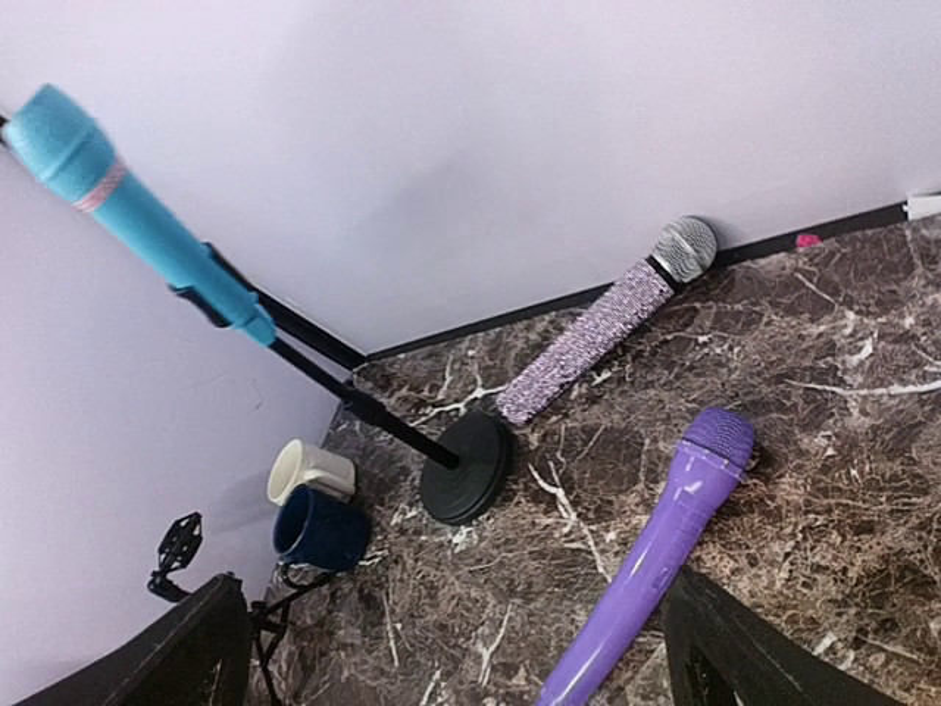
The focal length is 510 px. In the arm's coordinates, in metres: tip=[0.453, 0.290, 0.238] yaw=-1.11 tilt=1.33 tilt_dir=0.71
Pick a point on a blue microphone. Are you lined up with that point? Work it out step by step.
Blue microphone: at (56, 140)
Going straight down, the gripper lands at: (756, 658)
Offset right in the image ≈ -0.106 m
Offset up in the image ≈ 0.172 m
Image right, in the arm's axes = (cos(yaw), sin(yaw)) = (cos(-1.11), sin(-1.11)) = (0.445, -0.896)
Image up, in the arm's axes = (-sin(yaw), cos(yaw)) = (0.896, 0.445)
Move = offset right × image right + offset up × image up = -0.106 × (0.445, -0.896) + 0.172 × (0.896, 0.445) = (0.107, 0.172) m
Goal = tip + move = (0.453, 0.290) + (0.107, 0.172) = (0.560, 0.462) m
Length of the move = √(0.107² + 0.172²) = 0.203 m
Lined up (within 0.02 m)? 0.203 ≥ 0.02, so no
